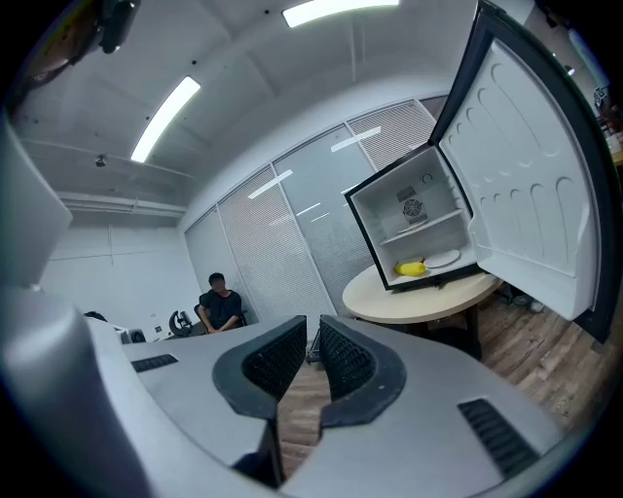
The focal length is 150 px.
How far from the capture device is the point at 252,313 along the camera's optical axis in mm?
1994

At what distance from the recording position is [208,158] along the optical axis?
2.08 meters

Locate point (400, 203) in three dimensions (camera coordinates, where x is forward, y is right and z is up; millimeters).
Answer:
(624, 421, 197)

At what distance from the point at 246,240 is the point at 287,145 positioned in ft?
4.55

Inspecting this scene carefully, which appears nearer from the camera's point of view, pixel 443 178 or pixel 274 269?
pixel 443 178

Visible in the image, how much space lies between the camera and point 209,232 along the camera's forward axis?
2139 mm

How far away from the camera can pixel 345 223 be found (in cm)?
156.6

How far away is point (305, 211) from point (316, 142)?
88.8 centimetres

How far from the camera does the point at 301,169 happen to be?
1663mm

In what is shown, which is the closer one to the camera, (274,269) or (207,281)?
(274,269)

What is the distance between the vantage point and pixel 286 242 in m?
1.76

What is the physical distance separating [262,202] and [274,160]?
1.930 feet

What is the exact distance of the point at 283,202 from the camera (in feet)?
5.71

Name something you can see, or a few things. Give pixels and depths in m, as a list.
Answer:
- open mini fridge (365, 233): 0.580 m

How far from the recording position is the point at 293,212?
171.9cm

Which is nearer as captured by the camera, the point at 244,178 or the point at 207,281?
the point at 244,178

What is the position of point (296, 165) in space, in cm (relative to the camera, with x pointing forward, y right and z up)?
(167.6, -19.1, 97.7)

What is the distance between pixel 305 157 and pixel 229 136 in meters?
1.52
